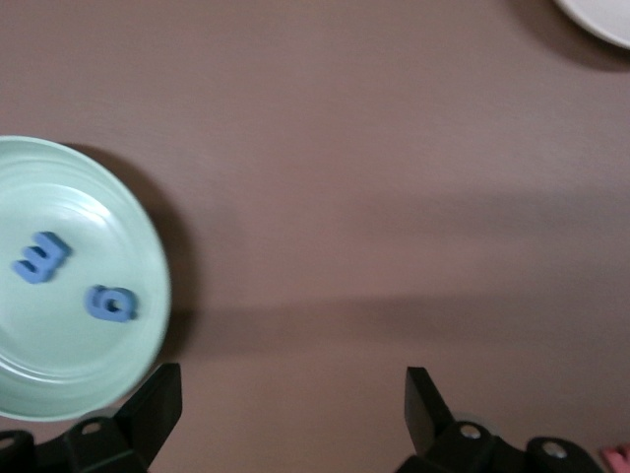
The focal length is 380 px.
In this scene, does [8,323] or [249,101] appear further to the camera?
[8,323]

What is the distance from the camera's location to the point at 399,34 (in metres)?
0.256

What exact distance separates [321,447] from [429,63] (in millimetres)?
293

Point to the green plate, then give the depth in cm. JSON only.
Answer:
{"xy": [98, 177], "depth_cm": 25.6}

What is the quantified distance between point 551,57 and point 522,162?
0.071m

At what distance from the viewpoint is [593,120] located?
259mm

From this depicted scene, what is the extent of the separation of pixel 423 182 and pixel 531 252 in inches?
3.65

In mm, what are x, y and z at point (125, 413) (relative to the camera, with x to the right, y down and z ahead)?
(-58, 52, 114)

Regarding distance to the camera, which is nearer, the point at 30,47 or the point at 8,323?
the point at 30,47

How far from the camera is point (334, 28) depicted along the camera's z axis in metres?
0.256

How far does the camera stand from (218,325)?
0.285 metres

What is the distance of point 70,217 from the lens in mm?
273

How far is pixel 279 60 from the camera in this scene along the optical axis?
0.260 meters

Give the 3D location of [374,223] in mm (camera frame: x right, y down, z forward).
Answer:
(40, -12, 272)

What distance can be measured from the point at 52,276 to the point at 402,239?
0.257 metres

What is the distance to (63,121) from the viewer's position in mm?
270

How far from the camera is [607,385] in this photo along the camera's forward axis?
283mm
